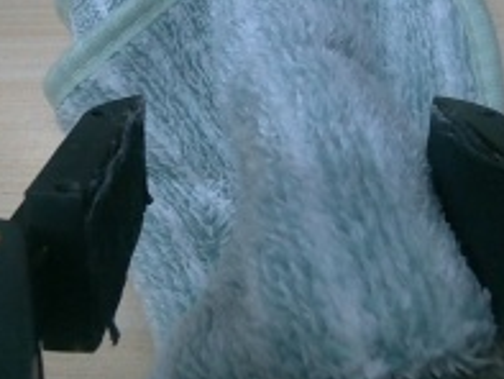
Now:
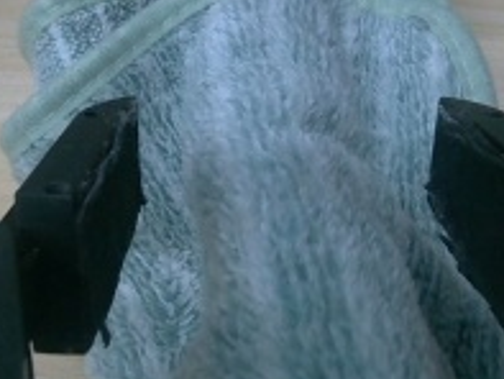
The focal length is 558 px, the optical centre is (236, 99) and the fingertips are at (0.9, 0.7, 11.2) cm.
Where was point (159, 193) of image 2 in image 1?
[194, 129]
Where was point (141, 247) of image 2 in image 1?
[180, 178]
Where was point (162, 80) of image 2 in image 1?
[191, 29]
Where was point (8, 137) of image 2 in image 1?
[54, 81]
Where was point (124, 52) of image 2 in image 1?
[157, 2]
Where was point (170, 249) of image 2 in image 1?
[205, 180]
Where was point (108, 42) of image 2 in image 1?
out of view
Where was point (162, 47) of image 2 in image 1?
out of view
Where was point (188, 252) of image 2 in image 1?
[222, 181]
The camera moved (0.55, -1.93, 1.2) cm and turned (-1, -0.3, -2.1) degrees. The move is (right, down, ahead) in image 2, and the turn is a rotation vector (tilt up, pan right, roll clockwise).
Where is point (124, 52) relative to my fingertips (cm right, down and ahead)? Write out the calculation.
In image 1: (157, 2)
Lens distortion: small
Corrected for the turn = (157, 2) rotated by (1, 0.3, 2.1) degrees = (164, -11)
Disparity in y = -11 - 52 = -63 px
Pixels from centre = -11 - 99 = -110 px
Depth = (focal length * move down - pixels from centre * move ahead) / disparity = (558 * (-1.93) - (-110) * 1.2) / (-63) = (-1076.94 - (-132)) / (-63) = -944.94 / (-63) = 15.0 cm
Right of the camera = (x - centre x) * depth / focal length = (124 - 236) * 15.0 / 558 = -3.0 cm
Down from the camera = (y - centre y) * depth / focal length = (52 - 99) * 15.0 / 558 = -1.3 cm
Offset = (right, down, depth) - fingertips = (-3.0, -1.3, 15.0) - (0.9, 0.7, 11.2) = (-3.9, -2.0, 3.8) cm
Is that point where the fingertips would close? no
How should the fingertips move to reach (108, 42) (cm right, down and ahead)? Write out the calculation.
In image 1: out of view, so can't triangulate
Estimated depth ≈ 14.2 cm
Right of the camera = (x - centre x) * depth / focal length = (108 - 236) * 14.2 / 558 = -3.3 cm
Down from the camera = (y - centre y) * depth / focal length = (42 - 99) * 14.2 / 558 = -1.5 cm
Offset = (right, down, depth) - fingertips = (-3.3, -1.5, 14.2) - (0.9, 0.7, 11.2) = (-4.2, -2.2, 3.0) cm
Is that point where the fingertips would close? no
